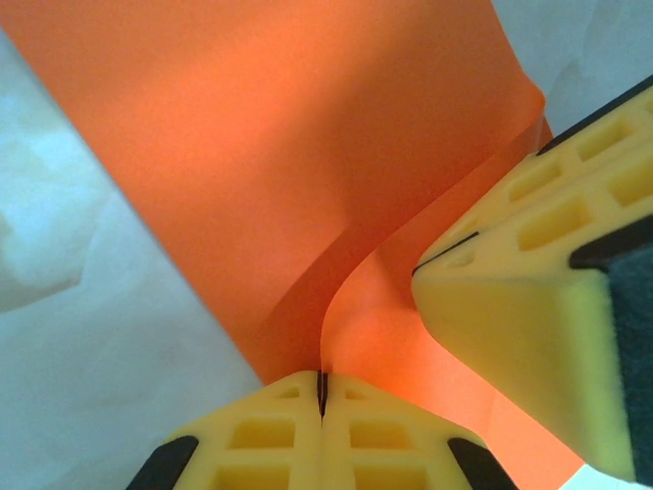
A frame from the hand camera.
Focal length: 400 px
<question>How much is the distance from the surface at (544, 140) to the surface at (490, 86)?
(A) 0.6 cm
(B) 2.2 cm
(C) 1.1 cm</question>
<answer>B</answer>
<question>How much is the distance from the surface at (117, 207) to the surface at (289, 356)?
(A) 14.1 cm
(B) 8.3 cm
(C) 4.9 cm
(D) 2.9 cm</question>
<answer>C</answer>
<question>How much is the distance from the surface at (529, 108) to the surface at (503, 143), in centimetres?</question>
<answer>1.2 cm</answer>
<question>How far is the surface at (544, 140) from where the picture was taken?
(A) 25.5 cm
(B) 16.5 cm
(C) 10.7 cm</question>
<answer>C</answer>
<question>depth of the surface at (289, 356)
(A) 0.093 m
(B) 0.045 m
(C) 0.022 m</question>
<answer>A</answer>
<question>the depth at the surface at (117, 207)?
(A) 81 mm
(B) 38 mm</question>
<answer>A</answer>
